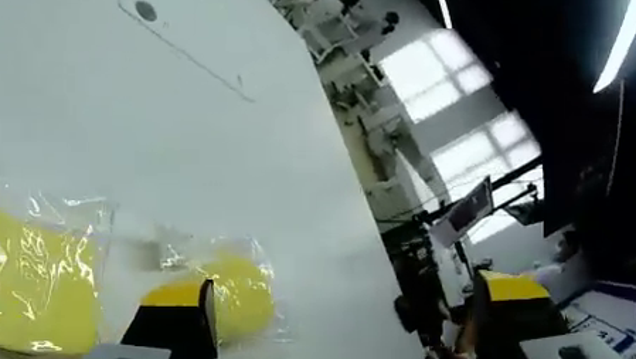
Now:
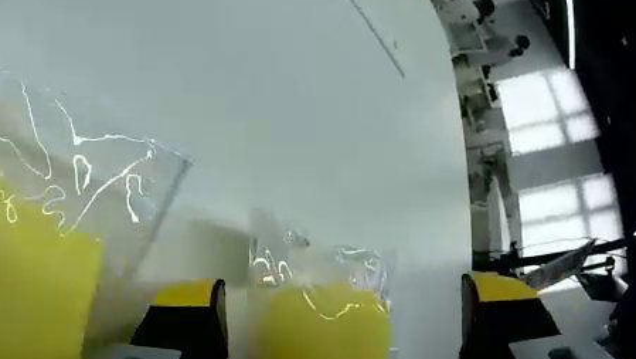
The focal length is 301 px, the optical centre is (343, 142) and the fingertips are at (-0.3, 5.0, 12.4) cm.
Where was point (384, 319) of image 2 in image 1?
[268, 278]
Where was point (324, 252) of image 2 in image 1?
[205, 240]
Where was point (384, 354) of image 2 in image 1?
[275, 301]
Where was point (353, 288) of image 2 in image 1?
[235, 261]
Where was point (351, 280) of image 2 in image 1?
[231, 256]
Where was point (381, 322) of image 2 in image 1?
[265, 280]
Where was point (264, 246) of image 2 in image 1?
[168, 247]
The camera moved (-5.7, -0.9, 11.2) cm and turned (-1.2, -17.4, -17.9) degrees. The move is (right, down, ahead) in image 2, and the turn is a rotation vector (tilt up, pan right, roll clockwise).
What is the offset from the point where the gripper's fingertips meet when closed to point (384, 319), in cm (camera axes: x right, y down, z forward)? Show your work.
Match in image 1: (268, 278)
Lens distortion: too large to triangulate
Depth by eye ≈ 16.4 cm
Right of the camera ≈ 2.6 cm
Down from the camera ≈ 11.1 cm
From the fingertips = (right, down, depth) - fingertips = (2.6, 11.1, 16.4) - (-0.3, 5.0, 12.4) = (2.9, 6.1, 4.0) cm
Between the fingers? no
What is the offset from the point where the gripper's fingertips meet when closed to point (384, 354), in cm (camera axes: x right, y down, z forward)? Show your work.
Match in image 1: (275, 301)
Lens distortion: too large to triangulate
Depth by eye ≈ 15.5 cm
Right of the camera ≈ 2.6 cm
Down from the camera ≈ 13.4 cm
From the fingertips = (right, down, depth) - fingertips = (2.6, 13.4, 15.5) - (-0.3, 5.0, 12.4) = (2.9, 8.4, 3.1) cm
Between the fingers? no
